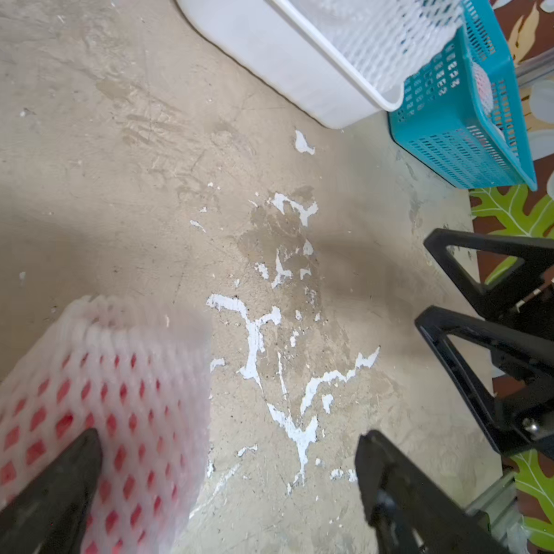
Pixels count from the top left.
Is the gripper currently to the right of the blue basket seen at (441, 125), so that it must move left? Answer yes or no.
No.
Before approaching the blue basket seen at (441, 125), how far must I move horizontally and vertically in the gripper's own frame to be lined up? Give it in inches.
10.2 to the right; 2.7 up
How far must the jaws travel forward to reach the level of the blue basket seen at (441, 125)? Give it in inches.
14.1
